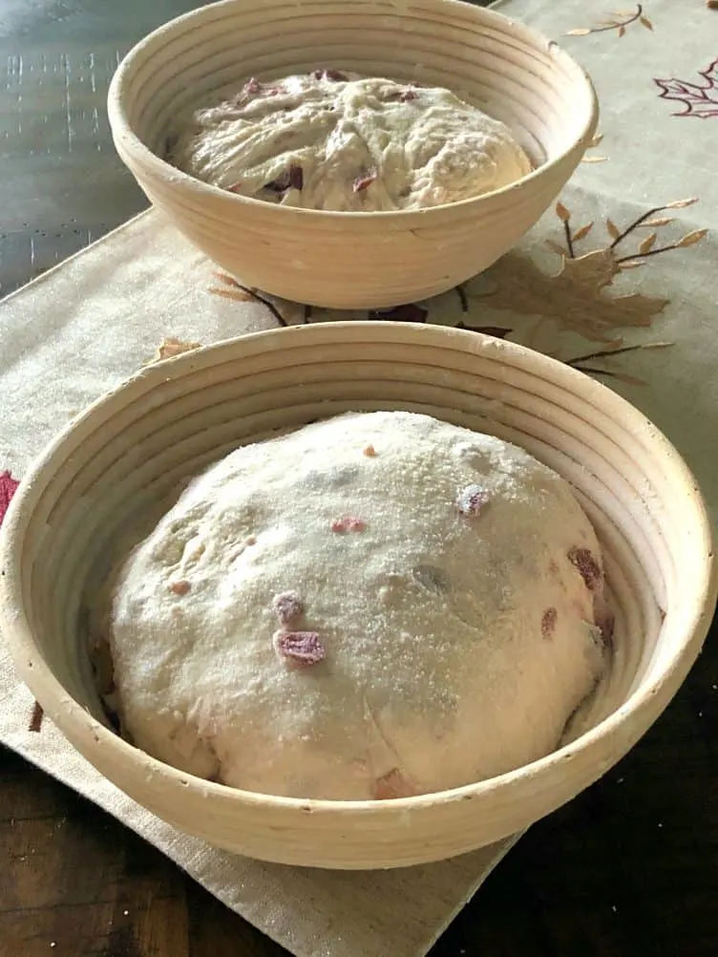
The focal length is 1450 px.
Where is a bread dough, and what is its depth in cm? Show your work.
Pixel: (359, 614)
Endpoints: (114, 652), (601, 572)
Size in pixels = sqrt((601 - 114)^2 + (652 - 572)^2) = 494 px
Actual size: about 16.5 cm
Distance from the camera = focal length * actual size / size in pixels = 1450 * 16.5 / 494 = 48.4 cm
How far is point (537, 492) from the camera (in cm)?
52.2
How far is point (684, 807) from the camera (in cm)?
50.0
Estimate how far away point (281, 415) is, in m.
0.57
